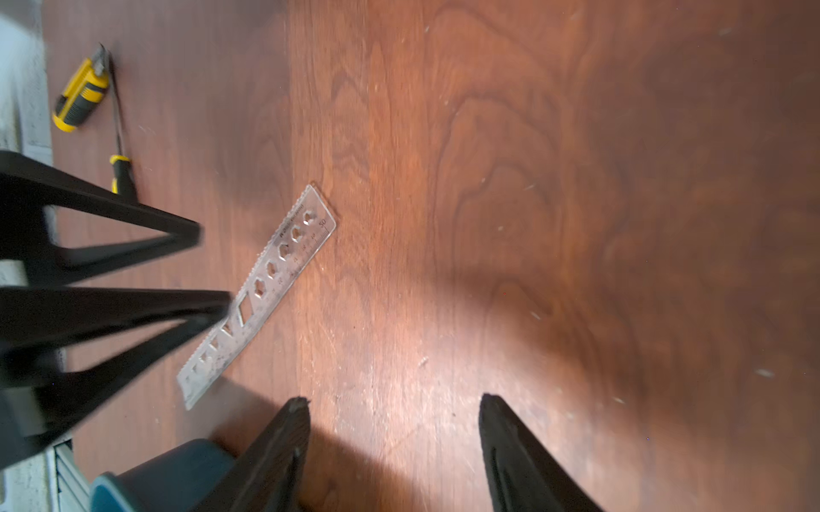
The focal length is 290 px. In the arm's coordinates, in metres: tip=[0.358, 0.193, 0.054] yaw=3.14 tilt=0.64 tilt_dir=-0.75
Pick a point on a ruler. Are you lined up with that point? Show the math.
Ruler: at (308, 225)
Where the gripper would land, going straight down: (445, 366)
Error right in the image ~ -0.085 m
Error up in the image ~ 0.062 m
Image right, in the arm's axes = (cos(yaw), sin(yaw)) = (cos(3.14), sin(3.14)) = (-1.000, 0.002)
Image up, in the arm's axes = (-sin(yaw), cos(yaw)) = (-0.002, -1.000)
Move = error right * image right + error up * image up = -0.085 * (-1.000, 0.002) + 0.062 * (-0.002, -1.000) = (0.085, -0.062) m
Target = tip + move = (0.358, 0.193) + (0.085, -0.062) = (0.443, 0.131) m
Distance to move = sqrt(0.085**2 + (-0.062)**2) = 0.105 m
Lined up (within 0.02 m)? 0.105 >= 0.02, so no
